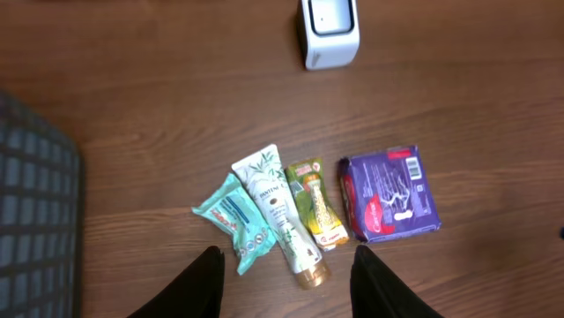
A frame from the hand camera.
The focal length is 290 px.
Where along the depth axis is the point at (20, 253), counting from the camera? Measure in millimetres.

271 mm.

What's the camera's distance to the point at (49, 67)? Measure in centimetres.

46.5 cm.

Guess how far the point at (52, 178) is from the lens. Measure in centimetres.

32.8 cm.

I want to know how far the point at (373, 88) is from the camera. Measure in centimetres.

51.5 cm.

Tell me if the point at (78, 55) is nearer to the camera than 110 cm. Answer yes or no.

Yes.

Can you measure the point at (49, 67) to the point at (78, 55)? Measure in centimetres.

4.8 cm.

